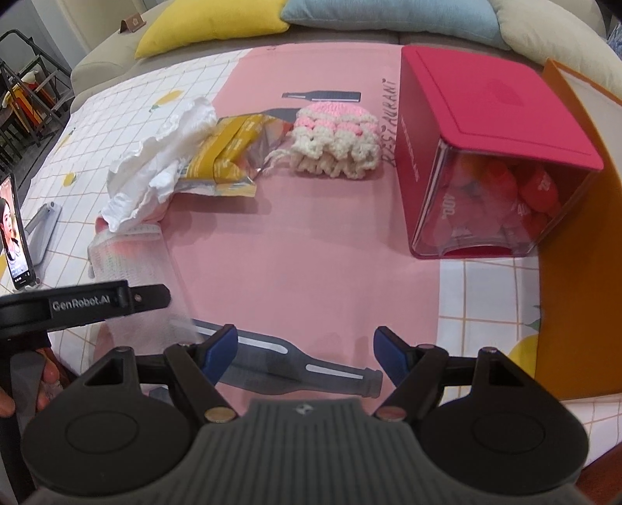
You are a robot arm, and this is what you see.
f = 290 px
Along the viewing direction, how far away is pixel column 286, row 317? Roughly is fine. 21 cm
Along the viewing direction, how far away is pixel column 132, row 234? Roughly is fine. 23 cm
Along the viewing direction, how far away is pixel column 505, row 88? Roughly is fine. 13 cm
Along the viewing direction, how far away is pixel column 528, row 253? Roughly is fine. 20 cm
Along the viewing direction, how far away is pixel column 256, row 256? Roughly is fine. 24 cm
